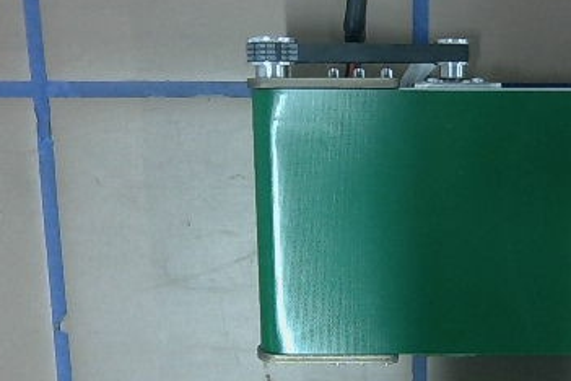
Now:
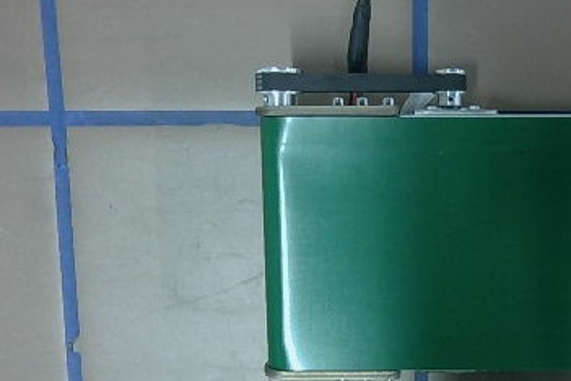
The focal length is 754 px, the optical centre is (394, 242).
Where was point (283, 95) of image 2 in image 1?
[276, 66]
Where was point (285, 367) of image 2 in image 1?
[278, 350]
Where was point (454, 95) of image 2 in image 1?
[456, 66]
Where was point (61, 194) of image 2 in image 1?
[45, 168]
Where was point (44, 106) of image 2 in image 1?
[26, 76]
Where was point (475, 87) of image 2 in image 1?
[478, 58]
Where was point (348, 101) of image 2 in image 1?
[345, 73]
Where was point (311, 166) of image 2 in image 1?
[306, 142]
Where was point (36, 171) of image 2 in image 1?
[19, 144]
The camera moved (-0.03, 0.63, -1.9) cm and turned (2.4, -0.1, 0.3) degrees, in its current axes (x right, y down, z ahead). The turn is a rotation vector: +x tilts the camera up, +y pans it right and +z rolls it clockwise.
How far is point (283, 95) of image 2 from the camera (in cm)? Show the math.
In image 1: (276, 66)
Lens distortion: small
Without the rotation = (276, 66) rotated by (-2.4, 0.1, -0.3) degrees = (278, 100)
Shift in x = 278 − 283 = -5 px, too small to triangulate
Estimated depth ≈ 42.8 cm
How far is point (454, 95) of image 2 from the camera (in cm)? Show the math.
In image 1: (456, 66)
Lens distortion: small
Without the rotation = (456, 66) rotated by (-2.4, 0.1, -0.3) degrees = (456, 99)
Shift in y = 99 − 95 = 4 px, too small to triangulate
Estimated depth ≈ 45.5 cm
